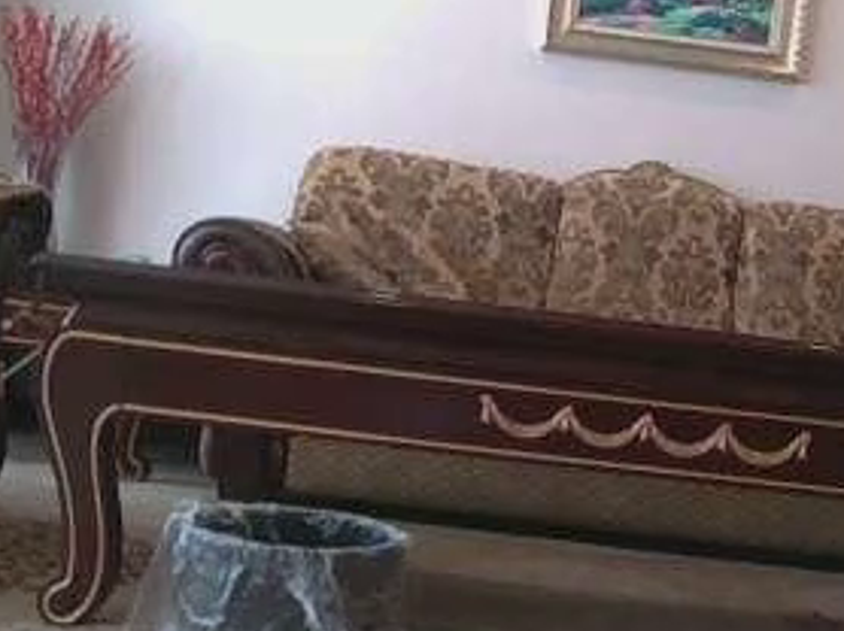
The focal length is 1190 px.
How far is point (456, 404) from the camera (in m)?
1.633
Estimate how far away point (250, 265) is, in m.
2.699
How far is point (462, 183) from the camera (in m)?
3.404
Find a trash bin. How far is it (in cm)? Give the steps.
Position in the image: (274, 583)
Opposite edges: (135, 606), (402, 606)
Apparent size = 402 - 135 = 267 px
Real size ≈ 25.5 cm
Depth = focal length × real size / apparent size = 1190 × 25.5 / 267 = 113.7 cm
